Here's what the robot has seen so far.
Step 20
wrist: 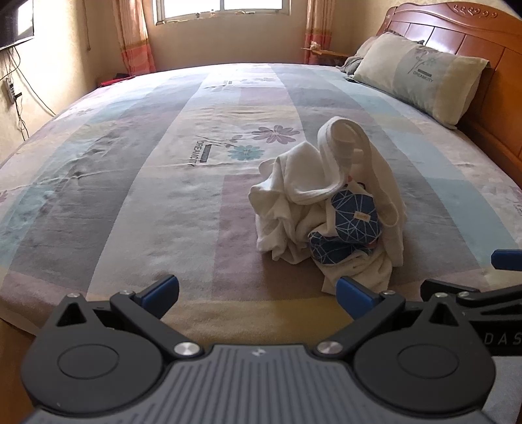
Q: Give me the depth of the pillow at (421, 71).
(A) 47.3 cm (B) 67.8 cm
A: (B) 67.8 cm
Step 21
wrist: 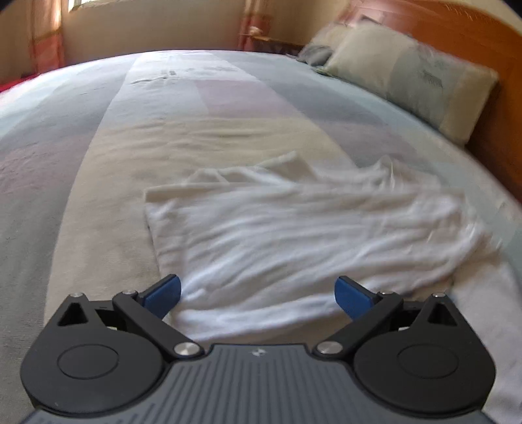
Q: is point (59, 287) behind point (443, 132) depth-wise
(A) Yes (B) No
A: (B) No
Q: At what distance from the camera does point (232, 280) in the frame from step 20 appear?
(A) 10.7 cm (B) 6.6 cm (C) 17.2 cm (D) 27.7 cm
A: (D) 27.7 cm
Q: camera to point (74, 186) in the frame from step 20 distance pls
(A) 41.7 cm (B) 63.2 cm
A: (A) 41.7 cm
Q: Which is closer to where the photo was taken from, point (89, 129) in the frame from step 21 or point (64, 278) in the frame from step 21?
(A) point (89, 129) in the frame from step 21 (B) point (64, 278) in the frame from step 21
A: (B) point (64, 278) in the frame from step 21
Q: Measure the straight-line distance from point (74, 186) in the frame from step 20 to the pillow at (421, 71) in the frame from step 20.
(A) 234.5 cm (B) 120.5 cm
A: (B) 120.5 cm
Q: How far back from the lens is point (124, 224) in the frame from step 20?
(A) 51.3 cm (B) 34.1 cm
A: (B) 34.1 cm
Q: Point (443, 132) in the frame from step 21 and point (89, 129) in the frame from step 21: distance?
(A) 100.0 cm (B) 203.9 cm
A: (A) 100.0 cm
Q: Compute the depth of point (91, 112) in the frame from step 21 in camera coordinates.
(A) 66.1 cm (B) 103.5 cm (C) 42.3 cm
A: (C) 42.3 cm
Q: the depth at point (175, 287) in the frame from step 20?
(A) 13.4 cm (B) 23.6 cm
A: (A) 13.4 cm
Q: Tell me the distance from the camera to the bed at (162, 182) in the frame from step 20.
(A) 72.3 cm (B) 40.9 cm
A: (B) 40.9 cm
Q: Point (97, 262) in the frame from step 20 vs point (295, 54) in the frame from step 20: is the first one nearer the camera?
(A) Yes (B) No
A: (A) Yes
